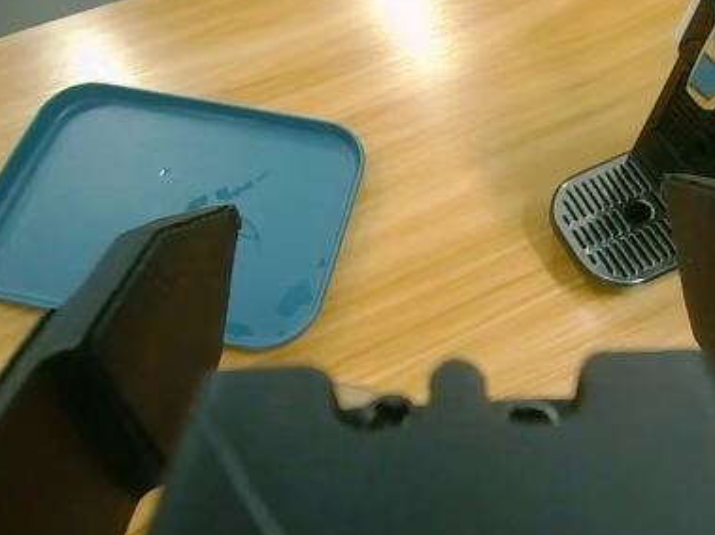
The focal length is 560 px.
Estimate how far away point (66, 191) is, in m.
0.384
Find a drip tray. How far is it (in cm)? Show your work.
Position in the image: (608, 211)
Opposite edges: (590, 168), (639, 282)
Size in pixels = √((639 − 590)² + (282 − 168)²) = 124 px
Physical size ≈ 8.1 cm
Distance = focal length × physical size ÷ size in pixels = 560 × 8.1 ÷ 124 = 36.6 cm
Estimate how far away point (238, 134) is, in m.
0.405
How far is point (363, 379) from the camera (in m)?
0.331
